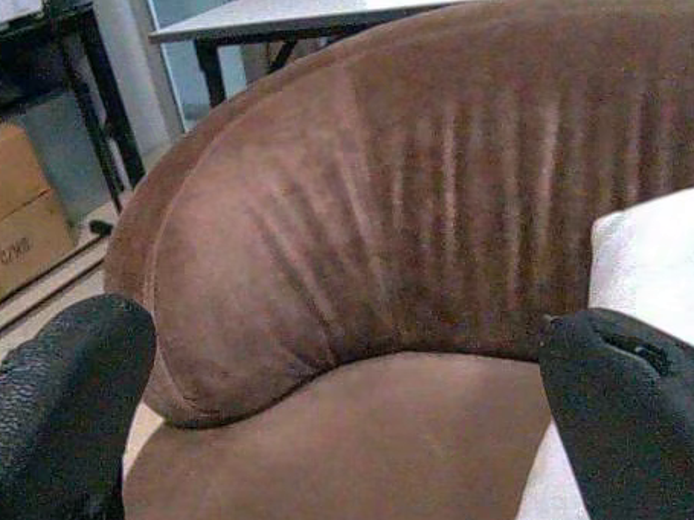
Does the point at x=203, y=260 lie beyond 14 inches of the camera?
yes
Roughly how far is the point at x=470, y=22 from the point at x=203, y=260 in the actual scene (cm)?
37.9 centimeters
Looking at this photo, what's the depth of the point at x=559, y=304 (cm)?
65.5 centimeters
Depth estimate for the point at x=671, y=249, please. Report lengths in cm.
46.2 centimeters
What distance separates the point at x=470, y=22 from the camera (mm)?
680 millimeters
